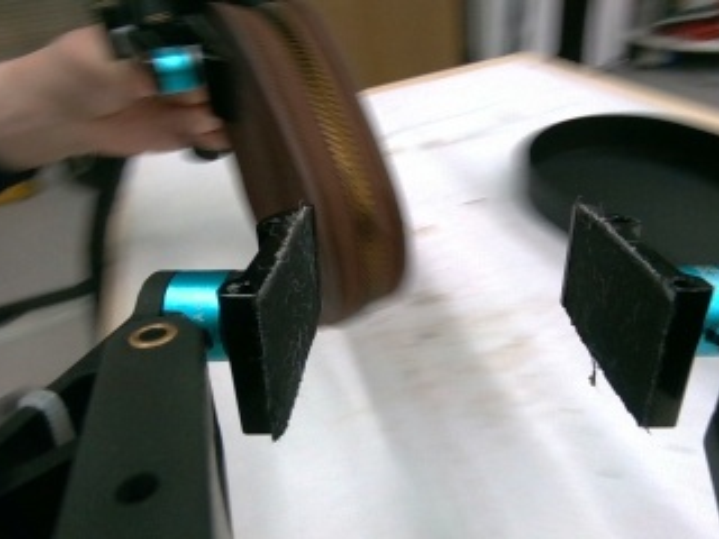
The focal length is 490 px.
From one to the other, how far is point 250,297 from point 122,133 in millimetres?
272

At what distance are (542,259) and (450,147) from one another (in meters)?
0.201

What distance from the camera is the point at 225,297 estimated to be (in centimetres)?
7.7

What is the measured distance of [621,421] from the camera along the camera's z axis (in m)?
0.207

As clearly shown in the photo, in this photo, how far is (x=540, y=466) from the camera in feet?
0.647

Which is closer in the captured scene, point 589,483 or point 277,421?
point 277,421

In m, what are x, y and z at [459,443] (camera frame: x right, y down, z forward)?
(0.044, 0.077, 0.212)

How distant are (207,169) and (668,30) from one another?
9.424 ft

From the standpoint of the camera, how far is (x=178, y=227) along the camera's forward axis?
16.29 inches

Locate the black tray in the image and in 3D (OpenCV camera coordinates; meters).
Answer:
(704, 187), at (0.257, -0.061, 0.340)

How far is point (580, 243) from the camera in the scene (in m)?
0.107

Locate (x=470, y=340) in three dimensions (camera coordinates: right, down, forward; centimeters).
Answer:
(6.1, 3.8, 26.1)

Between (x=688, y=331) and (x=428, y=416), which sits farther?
(x=428, y=416)

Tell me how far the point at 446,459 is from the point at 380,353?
0.072m

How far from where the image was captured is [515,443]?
8.17 inches

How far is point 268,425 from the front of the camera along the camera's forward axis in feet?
0.272

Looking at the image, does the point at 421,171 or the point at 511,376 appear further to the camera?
the point at 421,171

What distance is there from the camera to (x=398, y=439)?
0.220 m
